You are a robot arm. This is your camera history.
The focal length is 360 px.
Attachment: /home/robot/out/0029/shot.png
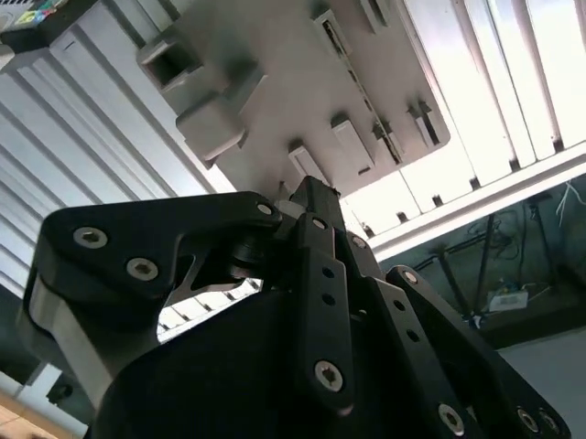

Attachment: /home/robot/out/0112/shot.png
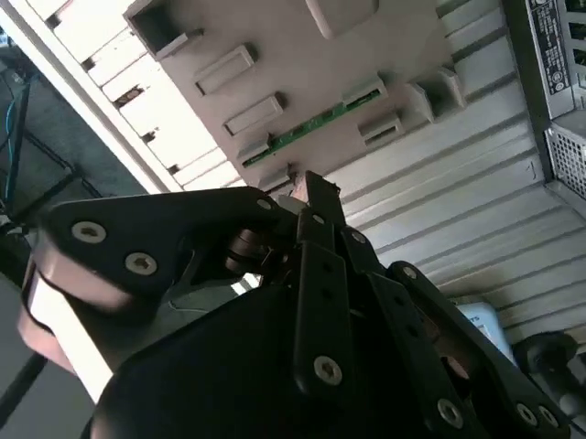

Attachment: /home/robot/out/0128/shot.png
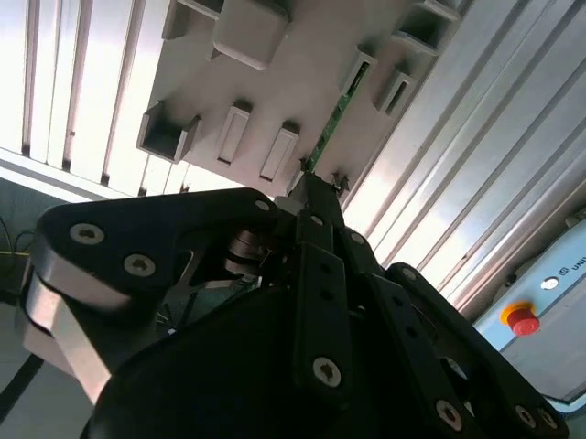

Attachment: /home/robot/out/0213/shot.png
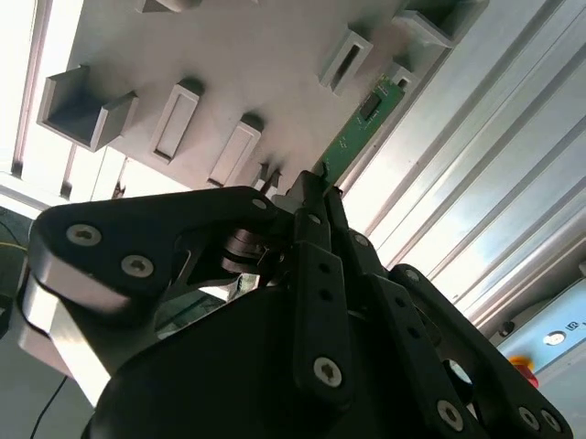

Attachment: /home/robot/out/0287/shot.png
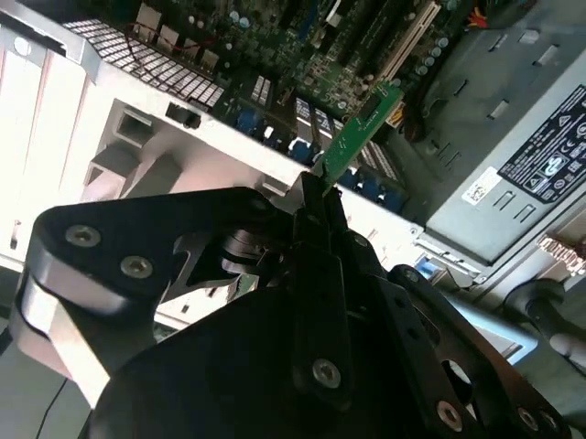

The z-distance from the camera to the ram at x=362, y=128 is sixteen centimetres.
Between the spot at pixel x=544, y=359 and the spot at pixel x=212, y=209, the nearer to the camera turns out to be the spot at pixel x=212, y=209.
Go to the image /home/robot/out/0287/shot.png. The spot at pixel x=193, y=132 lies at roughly twenty-one centimetres from the camera.
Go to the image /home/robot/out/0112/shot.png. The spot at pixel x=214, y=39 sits thirty centimetres from the camera.
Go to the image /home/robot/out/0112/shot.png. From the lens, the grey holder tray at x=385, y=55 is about thirty centimetres away.
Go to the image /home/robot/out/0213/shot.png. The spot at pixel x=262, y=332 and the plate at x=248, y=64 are twenty-one centimetres apart.
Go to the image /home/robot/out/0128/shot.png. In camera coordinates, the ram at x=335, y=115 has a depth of thirty-two centimetres.
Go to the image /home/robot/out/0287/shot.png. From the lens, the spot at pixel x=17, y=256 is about forty-eight centimetres away.
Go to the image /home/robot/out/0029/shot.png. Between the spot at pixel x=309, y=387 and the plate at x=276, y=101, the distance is thirty centimetres.
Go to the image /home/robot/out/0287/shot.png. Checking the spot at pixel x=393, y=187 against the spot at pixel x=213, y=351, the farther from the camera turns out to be the spot at pixel x=393, y=187.
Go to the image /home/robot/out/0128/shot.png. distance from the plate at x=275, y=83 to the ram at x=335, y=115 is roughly six centimetres
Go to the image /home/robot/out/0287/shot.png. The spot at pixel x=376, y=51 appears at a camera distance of thirty-two centimetres.
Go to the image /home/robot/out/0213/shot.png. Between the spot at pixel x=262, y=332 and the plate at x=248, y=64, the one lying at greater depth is the plate at x=248, y=64.
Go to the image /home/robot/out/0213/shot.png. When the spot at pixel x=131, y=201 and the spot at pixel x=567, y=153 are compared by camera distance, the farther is the spot at pixel x=567, y=153.
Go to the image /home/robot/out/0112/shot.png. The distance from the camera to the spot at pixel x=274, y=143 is thirty-four centimetres.
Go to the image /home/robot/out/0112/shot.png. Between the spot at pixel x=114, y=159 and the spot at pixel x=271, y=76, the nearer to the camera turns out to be the spot at pixel x=271, y=76.
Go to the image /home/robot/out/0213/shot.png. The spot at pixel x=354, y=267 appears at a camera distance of twelve centimetres.
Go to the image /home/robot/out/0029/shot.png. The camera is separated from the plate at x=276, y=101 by thirty-three centimetres.
